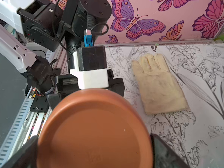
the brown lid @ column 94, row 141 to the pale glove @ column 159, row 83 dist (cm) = 44.7
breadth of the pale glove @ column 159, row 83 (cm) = 13.7
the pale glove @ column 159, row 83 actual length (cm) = 23.8
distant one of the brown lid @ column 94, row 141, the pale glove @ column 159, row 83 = pale glove
